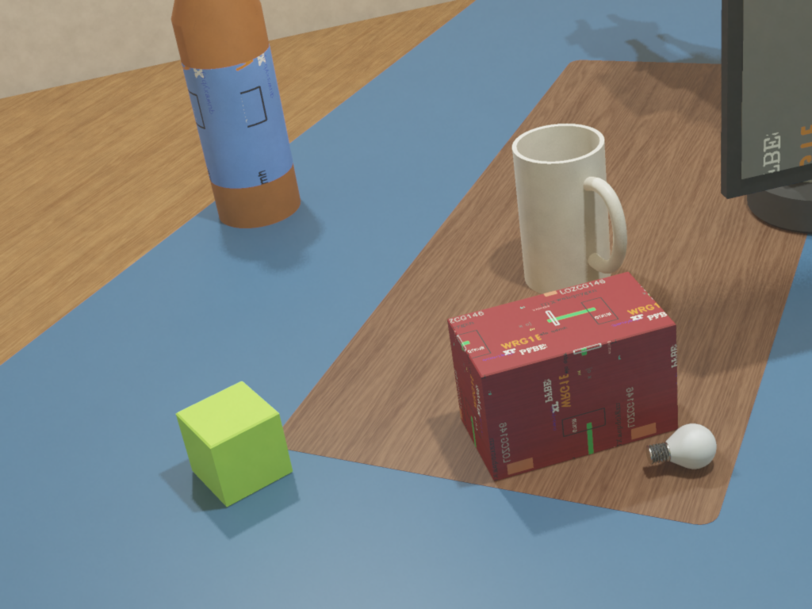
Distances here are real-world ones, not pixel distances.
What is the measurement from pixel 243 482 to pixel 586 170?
0.325 m

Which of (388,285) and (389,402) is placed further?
(388,285)

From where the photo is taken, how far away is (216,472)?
2.443 ft

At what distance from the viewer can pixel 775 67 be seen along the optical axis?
2.252 ft

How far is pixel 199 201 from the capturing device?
332.6cm

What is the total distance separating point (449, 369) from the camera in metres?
0.852

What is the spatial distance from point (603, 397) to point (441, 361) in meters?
0.160

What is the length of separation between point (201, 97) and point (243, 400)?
0.350 metres

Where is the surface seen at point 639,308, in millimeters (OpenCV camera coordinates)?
(142, 3, 740)

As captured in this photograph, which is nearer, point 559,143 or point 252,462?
point 252,462

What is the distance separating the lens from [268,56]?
1024 millimetres

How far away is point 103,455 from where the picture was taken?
32.36 inches

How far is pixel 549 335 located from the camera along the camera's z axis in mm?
728

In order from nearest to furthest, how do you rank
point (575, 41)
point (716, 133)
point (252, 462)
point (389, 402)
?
point (252, 462) < point (389, 402) < point (716, 133) < point (575, 41)

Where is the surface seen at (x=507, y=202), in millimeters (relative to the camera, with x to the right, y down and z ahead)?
(88, -88, 1053)

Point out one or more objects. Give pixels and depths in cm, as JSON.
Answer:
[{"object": "cube", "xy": [235, 442], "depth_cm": 74.2}, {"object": "box", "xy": [564, 374], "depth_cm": 71.8}]

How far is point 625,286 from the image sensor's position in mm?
763

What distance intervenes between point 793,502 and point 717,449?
6.2 centimetres
